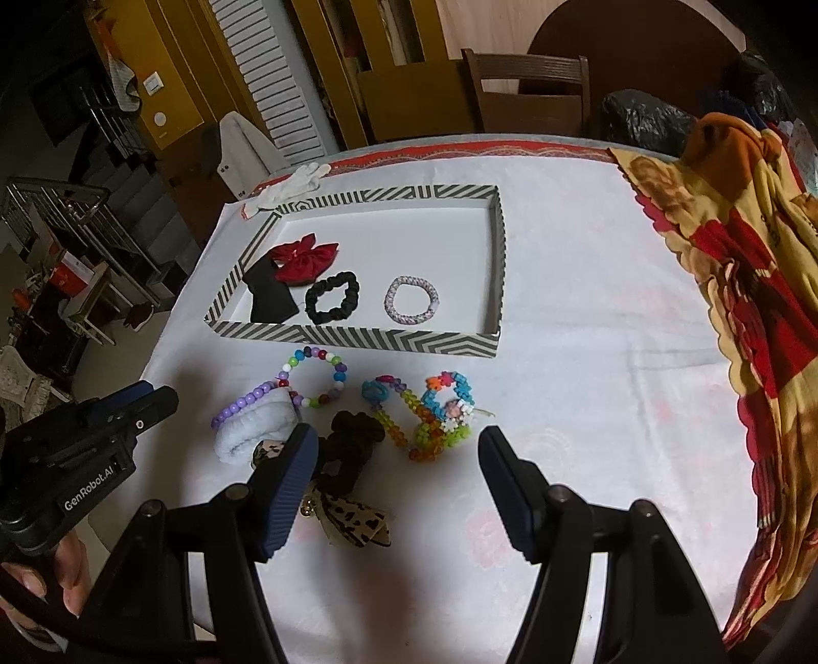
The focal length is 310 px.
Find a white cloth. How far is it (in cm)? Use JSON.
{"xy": [251, 158], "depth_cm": 83.5}
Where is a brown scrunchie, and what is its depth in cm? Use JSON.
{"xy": [350, 443], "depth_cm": 22.6}
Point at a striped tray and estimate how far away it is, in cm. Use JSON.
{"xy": [478, 344], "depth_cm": 24.5}
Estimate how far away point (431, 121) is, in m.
0.800
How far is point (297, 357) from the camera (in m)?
0.301
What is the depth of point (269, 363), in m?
0.311
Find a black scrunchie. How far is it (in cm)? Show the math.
Position in the image: (342, 312)
Endpoints: (305, 309), (359, 289)
Size in the image = sqrt((359 - 305)^2 + (309 - 289)^2) = 58 px
Physical size: about 6.0 cm
Distance from the camera = focal length * physical size / size in the image = 310 * 6.0 / 58 = 32.1 cm
